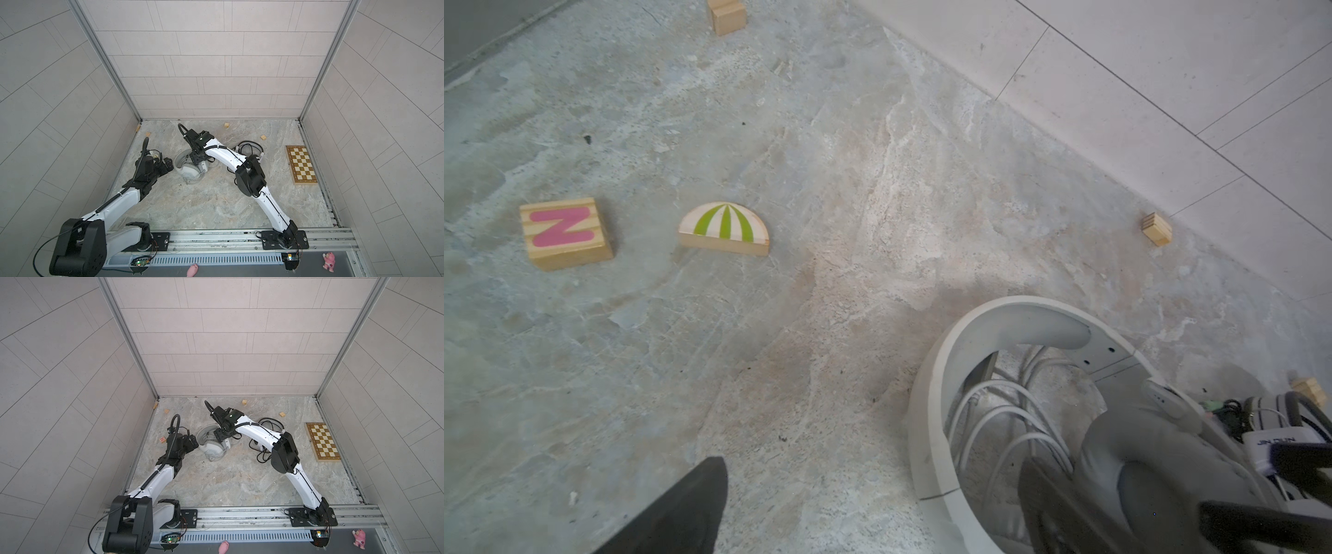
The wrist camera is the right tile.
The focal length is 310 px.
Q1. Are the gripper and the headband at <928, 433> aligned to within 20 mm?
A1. No.

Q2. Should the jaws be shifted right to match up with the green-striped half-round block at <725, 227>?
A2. No.

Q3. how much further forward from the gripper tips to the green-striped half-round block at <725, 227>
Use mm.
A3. 125 mm.

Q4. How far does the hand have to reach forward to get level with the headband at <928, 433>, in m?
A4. 0.045 m.

